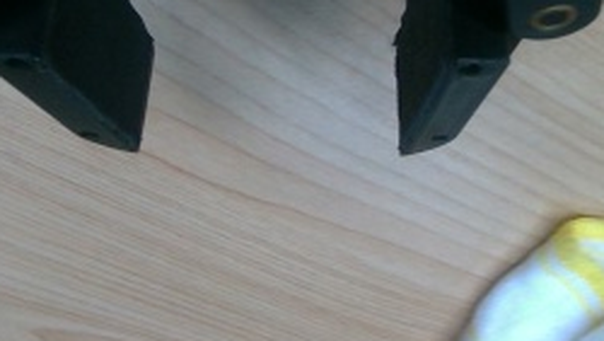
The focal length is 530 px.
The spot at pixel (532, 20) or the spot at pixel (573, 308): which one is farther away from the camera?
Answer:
the spot at pixel (573, 308)
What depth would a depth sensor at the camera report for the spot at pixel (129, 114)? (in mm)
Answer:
92 mm
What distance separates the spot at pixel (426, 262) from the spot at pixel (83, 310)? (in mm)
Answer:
122 mm
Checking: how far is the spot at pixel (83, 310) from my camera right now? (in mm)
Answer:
194 mm
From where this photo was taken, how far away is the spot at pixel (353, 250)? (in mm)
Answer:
171 mm
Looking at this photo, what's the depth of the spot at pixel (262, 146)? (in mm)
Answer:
151 mm
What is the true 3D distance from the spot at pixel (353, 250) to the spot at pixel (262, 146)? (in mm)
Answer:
48 mm
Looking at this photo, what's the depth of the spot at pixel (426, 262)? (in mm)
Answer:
171 mm
